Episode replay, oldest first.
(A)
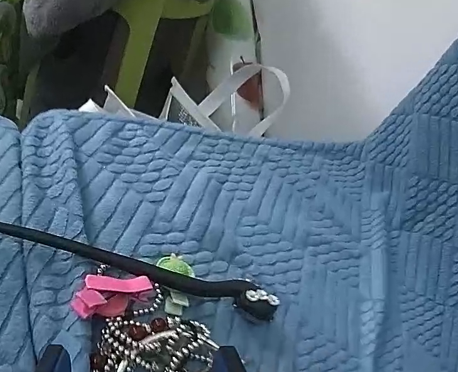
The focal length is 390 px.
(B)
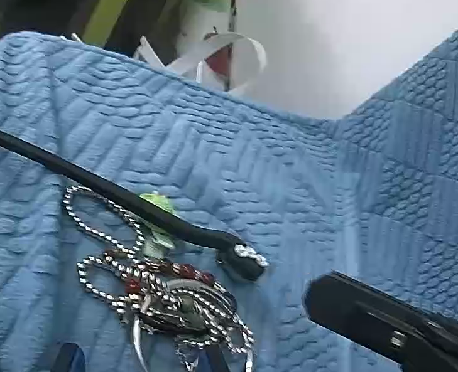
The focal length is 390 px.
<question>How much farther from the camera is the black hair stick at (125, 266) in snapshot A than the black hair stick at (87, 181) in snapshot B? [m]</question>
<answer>0.032</answer>
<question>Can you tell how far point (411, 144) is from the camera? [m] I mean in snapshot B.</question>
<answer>0.379</answer>
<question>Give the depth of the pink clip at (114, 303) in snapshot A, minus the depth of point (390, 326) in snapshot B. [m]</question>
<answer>0.073</answer>
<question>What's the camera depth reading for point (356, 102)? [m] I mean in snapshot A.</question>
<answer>0.573</answer>
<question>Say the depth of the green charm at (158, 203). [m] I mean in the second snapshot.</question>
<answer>0.197</answer>
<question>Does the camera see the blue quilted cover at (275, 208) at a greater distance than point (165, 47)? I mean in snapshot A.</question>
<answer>No.</answer>
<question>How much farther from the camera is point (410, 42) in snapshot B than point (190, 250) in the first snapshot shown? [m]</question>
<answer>0.228</answer>
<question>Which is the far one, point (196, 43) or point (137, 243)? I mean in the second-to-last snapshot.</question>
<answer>point (196, 43)</answer>
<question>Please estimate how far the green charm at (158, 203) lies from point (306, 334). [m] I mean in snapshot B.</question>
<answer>0.121</answer>
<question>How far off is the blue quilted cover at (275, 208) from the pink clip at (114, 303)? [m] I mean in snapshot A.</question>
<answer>0.172</answer>
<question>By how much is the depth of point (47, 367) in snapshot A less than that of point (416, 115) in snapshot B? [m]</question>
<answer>0.293</answer>
